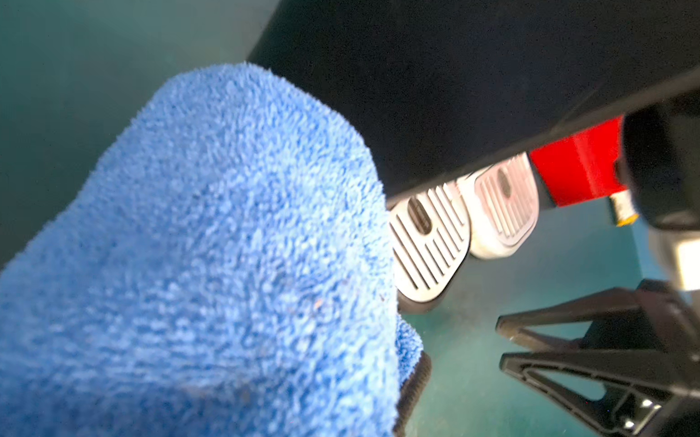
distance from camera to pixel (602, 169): 35 cm.
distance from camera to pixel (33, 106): 12 cm.
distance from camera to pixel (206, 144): 6 cm.
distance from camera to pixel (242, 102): 7 cm.
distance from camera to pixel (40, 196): 12 cm.
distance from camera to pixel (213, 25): 17 cm.
